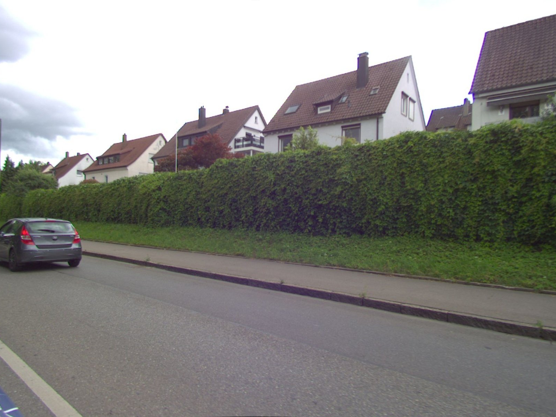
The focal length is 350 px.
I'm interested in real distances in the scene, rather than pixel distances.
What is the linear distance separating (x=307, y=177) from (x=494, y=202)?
5710mm

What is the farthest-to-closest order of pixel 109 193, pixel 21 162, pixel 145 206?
pixel 21 162 → pixel 109 193 → pixel 145 206

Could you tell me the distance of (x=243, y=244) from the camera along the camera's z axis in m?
13.1

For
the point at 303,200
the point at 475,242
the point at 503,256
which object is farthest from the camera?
the point at 303,200

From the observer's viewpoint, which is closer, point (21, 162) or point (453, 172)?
point (453, 172)

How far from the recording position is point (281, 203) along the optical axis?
13273mm

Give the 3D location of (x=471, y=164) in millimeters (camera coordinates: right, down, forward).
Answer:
(5139, -1152, 9588)

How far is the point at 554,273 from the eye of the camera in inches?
286

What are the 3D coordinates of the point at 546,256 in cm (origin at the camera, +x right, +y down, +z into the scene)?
(597, 103, 811)

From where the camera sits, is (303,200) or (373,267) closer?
(373,267)

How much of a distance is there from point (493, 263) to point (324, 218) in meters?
5.15

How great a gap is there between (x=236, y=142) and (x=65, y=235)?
25299mm

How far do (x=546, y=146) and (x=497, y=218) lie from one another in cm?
190

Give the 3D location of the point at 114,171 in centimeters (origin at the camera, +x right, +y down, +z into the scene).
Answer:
(-2161, -477, 4449)

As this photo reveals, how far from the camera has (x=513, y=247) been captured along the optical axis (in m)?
8.80

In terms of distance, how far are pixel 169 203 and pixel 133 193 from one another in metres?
3.89

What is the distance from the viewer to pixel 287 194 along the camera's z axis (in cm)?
1307

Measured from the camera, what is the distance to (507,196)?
29.6ft

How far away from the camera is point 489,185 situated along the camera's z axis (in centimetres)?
931

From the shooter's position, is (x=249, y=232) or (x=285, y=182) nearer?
(x=285, y=182)

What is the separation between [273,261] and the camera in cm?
1070

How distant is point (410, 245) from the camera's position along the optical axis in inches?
390

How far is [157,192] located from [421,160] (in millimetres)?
13201
